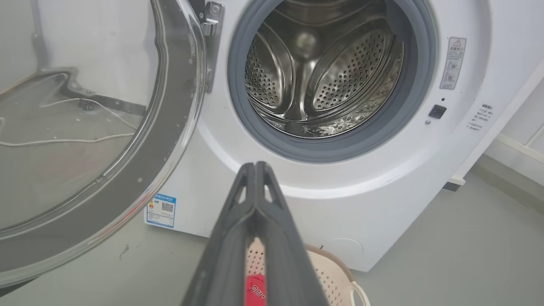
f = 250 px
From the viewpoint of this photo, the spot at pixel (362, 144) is 50.0 centimetres away.
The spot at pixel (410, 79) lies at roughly 43.8 centimetres from the camera.
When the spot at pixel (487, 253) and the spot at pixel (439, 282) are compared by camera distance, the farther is the spot at pixel (487, 253).
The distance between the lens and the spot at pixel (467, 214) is 111.6 centimetres.
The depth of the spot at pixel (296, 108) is 86.2 centimetres.
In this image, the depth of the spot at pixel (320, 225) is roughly 59.6 centimetres.
